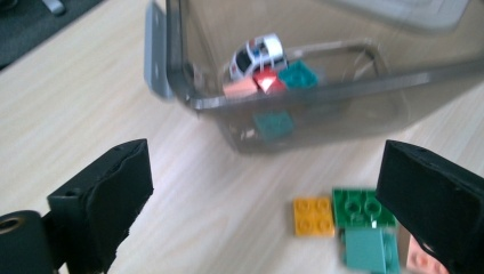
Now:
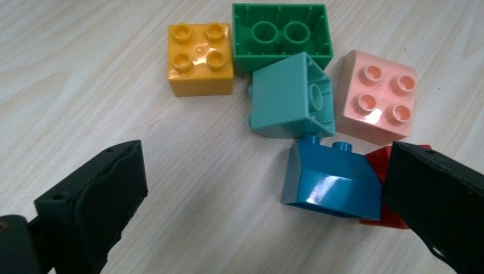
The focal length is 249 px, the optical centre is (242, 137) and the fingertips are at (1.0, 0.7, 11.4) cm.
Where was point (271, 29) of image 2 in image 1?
[356, 205]
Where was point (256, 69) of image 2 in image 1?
[347, 229]
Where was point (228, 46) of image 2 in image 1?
[331, 215]
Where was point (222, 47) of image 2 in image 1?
[327, 216]
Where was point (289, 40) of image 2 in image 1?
[368, 211]
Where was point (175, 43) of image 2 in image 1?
[299, 212]
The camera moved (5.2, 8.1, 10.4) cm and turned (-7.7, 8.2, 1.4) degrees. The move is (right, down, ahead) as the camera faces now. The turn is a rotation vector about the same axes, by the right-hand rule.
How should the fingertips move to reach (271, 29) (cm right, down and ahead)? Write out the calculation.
Match in image 1: (356, 205)
Lens distortion: small
Without the rotation = (356, 205) rotated by (7.7, -8.2, -1.4) degrees = (314, 165)
Parallax in y = 165 − 29 = 136 px
Pixels from centre = 165 − 137 = 28 px
Depth = (focal length × move down − pixels from centre × move ahead) ÷ parallax = (249 × 8.1 − 28 × 10.4) ÷ 136 = (2016.9 − 291.2) ÷ 136 = 1725.7 ÷ 136 = 12.7 cm
Right of the camera = (x − centre x) × depth ÷ focal length = (271 − 242) × 12.7 ÷ 249 = 1.5 cm
Down from the camera = (y − centre y) × depth ÷ focal length = (29 − 137) × 12.7 ÷ 249 = -5.5 cm
Offset = (right, down, depth) − fingertips = (1.5, -5.5, 12.7) − (1.0, 0.7, 11.4) = (0.5, -6.2, 1.3) cm
Would closing now pinch that exact spot? no
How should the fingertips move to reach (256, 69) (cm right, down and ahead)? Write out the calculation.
Match in image 1: (347, 229)
Lens distortion: small
Without the rotation = (347, 229) rotated by (7.7, -8.2, -1.4) degrees = (306, 187)
Parallax in y = 187 − 69 = 118 px
Pixels from centre = 187 − 137 = 50 px
Depth = (focal length × move down − pixels from centre × move ahead) ÷ parallax = (249 × 8.1 − 50 × 10.4) ÷ 118 = (2016.9 − 520) ÷ 118 = 1496.9 ÷ 118 = 12.7 cm
Right of the camera = (x − centre x) × depth ÷ focal length = (256 − 242) × 12.7 ÷ 249 = 0.7 cm
Down from the camera = (y − centre y) × depth ÷ focal length = (69 − 137) × 12.7 ÷ 249 = -3.5 cm
Offset = (right, down, depth) − fingertips = (0.7, -3.5, 12.7) − (1.0, 0.7, 11.4) = (-0.3, -4.2, 1.3) cm
Would closing now pinch that exact spot? no
